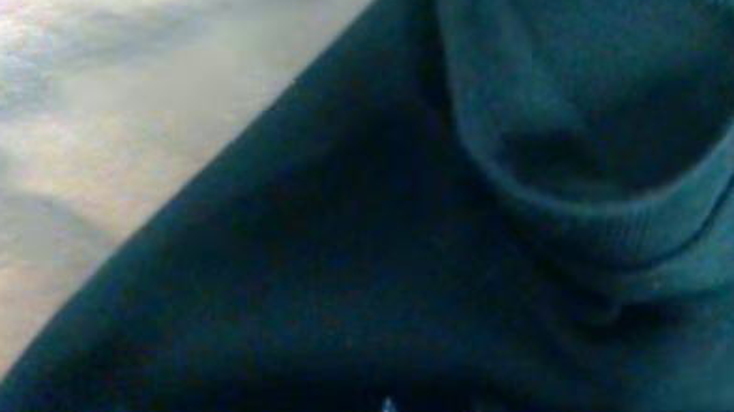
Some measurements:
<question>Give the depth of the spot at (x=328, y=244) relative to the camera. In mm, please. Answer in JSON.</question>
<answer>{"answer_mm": 112}</answer>
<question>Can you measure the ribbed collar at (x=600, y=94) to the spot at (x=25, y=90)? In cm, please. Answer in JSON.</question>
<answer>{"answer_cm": 11.4}</answer>
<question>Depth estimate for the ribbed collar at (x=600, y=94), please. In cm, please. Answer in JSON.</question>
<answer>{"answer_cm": 12.2}</answer>
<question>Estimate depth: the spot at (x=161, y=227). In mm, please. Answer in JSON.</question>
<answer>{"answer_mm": 111}</answer>
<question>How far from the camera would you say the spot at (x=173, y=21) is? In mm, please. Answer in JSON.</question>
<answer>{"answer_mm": 127}</answer>
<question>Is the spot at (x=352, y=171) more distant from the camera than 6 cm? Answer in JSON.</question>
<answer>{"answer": true}</answer>
